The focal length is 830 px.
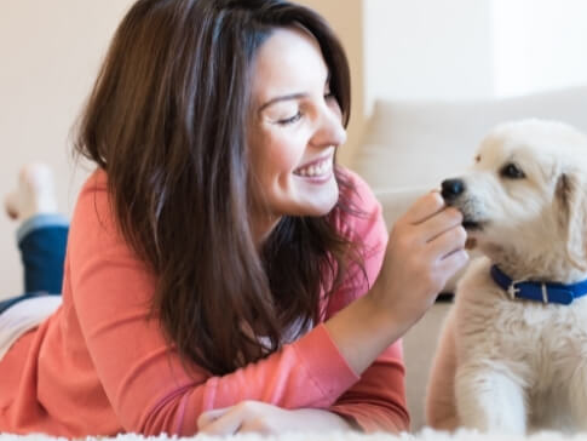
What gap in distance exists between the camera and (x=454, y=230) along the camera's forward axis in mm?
956

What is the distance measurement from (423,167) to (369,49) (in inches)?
34.4

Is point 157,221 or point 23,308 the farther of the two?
point 23,308

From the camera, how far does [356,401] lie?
1.13 meters

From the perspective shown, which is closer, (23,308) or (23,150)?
(23,308)

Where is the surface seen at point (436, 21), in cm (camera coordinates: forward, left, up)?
(310, -54, 75)

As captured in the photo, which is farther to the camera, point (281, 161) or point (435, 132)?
point (435, 132)

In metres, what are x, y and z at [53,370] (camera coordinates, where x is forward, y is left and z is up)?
(1.23, 0.35, -0.22)

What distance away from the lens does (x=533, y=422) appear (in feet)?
3.76

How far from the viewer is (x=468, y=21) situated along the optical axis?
10.1 feet

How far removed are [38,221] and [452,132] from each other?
1191mm

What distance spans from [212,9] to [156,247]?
1.01ft

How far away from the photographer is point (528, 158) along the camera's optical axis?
1.16m

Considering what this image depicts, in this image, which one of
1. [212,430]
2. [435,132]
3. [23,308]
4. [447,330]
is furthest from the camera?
[435,132]

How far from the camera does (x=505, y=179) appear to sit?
1.18 metres

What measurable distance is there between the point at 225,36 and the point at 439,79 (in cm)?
221

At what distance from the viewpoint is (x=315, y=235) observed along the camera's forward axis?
47.7 inches

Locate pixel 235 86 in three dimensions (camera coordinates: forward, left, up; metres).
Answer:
(1.00, 0.07, 0.16)

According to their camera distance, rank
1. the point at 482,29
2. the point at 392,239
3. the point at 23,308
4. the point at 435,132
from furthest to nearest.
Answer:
the point at 482,29, the point at 435,132, the point at 23,308, the point at 392,239

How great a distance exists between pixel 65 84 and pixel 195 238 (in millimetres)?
2676

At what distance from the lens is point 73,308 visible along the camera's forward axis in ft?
3.83

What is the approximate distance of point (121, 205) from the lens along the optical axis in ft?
3.37

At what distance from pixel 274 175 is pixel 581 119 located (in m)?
1.53
